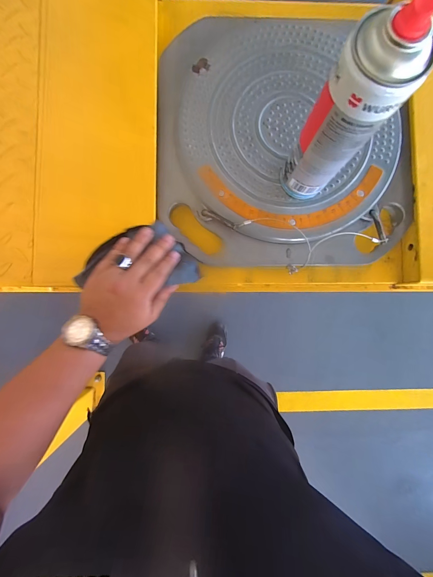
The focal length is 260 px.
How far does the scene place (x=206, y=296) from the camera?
1.474 metres

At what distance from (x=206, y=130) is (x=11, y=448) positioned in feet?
1.525

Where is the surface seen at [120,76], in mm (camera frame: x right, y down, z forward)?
(-140, -310, 382)

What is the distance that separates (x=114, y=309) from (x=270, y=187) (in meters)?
0.276

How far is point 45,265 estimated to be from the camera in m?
0.371

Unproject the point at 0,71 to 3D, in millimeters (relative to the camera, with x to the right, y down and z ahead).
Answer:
(-308, -310, 373)

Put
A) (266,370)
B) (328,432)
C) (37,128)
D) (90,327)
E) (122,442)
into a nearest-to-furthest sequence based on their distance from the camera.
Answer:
1. (90,327)
2. (37,128)
3. (122,442)
4. (328,432)
5. (266,370)

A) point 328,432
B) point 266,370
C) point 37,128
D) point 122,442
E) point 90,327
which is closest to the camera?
point 90,327

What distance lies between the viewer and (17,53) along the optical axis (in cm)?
37.4

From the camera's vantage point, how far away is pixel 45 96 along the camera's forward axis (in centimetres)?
37.6

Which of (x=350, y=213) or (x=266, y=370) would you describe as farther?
(x=266, y=370)

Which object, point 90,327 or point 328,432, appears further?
point 328,432

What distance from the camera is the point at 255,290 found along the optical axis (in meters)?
0.435

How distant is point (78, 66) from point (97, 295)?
337 millimetres

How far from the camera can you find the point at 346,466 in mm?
1322

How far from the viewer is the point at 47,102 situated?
1.234 ft

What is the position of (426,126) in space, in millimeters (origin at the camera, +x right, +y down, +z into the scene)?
(318, -245, 395)

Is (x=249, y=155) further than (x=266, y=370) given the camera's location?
No

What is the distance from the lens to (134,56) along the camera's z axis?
0.384 metres

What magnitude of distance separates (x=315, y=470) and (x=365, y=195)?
1522 mm

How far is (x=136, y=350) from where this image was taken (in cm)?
86.0

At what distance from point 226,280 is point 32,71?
0.413 m

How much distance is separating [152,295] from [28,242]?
19.3cm
